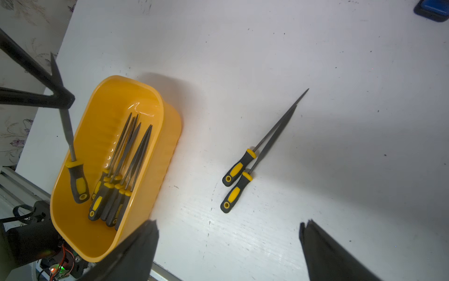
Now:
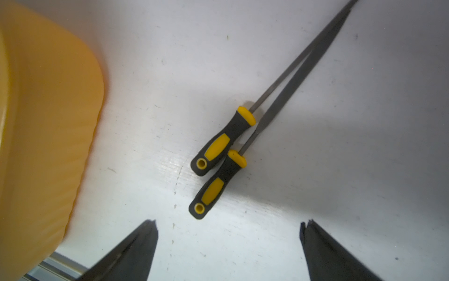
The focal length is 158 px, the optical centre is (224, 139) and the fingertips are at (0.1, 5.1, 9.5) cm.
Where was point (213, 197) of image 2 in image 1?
[235, 198]
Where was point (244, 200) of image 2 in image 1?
[252, 203]
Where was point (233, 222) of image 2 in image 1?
[246, 219]
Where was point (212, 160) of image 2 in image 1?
[234, 176]
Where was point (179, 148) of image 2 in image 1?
[215, 172]
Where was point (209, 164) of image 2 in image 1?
[232, 179]
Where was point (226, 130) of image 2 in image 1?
[241, 160]
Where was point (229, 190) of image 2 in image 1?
[243, 196]
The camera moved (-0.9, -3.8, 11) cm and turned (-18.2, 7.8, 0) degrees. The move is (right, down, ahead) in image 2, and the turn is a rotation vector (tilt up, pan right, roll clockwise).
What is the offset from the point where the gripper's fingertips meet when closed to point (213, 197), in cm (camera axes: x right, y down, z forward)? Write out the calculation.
Match in image 1: (235, 198)
Lens distortion: small
Without the rotation = (235, 198) rotated by (18.2, -7.8, 0) degrees = (213, 145)
Shift in y = 145 - 197 = -52 px
Pixels from centre = 145 - 139 = 6 px
Depth = (focal length × move down - pixels from centre × move ahead) / shift = (158 × (-3.8) - 6 × 11) / (-52) = (-600.4 - 66) / (-52) = -666.4 / (-52) = 12.8 cm
Right of the camera ≈ -0.9 cm
Down from the camera ≈ 4.4 cm
From the fingertips = (right, down, depth) - fingertips = (-0.9, 4.4, 12.8) - (0.1, 5.1, 9.5) = (-1.0, -0.7, 3.3) cm
Between the fingers? no
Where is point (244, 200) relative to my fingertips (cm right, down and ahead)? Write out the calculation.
Match in image 1: (252, 203)
Lens distortion: small
Without the rotation = (252, 203) rotated by (18.2, -7.8, 0) degrees = (229, 149)
Shift in y = 149 - 200 = -51 px
Pixels from centre = 149 - 139 = 10 px
Depth = (focal length × move down - pixels from centre × move ahead) / shift = (158 × (-3.8) - 10 × 11) / (-51) = (-600.4 - 110) / (-51) = -710.4 / (-51) = 13.9 cm
Right of the camera ≈ 1.7 cm
Down from the camera ≈ 5.0 cm
From the fingertips = (right, down, depth) - fingertips = (1.7, 5.0, 13.9) - (0.1, 5.1, 9.5) = (1.6, -0.1, 4.4) cm
Between the fingers? no
